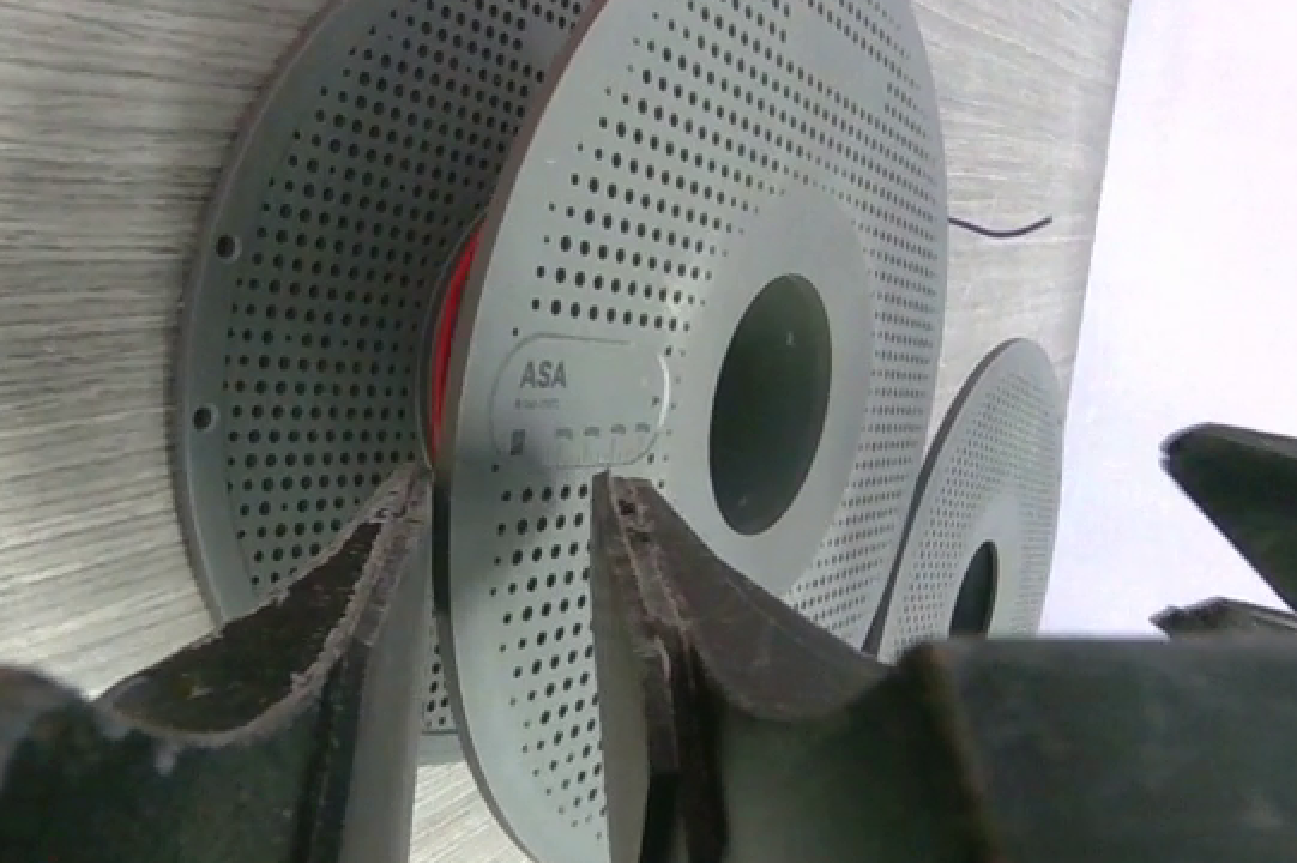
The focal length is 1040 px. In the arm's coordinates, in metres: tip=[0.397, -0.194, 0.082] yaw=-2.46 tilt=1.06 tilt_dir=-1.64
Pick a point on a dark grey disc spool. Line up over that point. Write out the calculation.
Dark grey disc spool: at (372, 147)
Where the gripper would land: (521, 486)
Offset right in the picture: about 0.025 m, ignoring height (the point only appears left of the landing spot because of the viewpoint)
Offset up in the picture: about 0.049 m
Picture right, in the arm's axes = (cos(yaw), sin(yaw)) = (cos(-2.46), sin(-2.46)) = (-0.777, -0.630)
Picture up, in the arm's axes = (-sin(yaw), cos(yaw)) = (0.630, -0.777)
Move = offset right * picture right + offset up * picture up = 0.025 * (-0.777, -0.630) + 0.049 * (0.630, -0.777) = (0.011, -0.054) m
Target = tip + move = (0.397, -0.194) + (0.011, -0.054) = (0.408, -0.248) m
Distance to move = sqrt(0.011^2 + (-0.054)^2) = 0.055 m
Lined up before the move (within 0.02 m)? 0.055 >= 0.02, so no
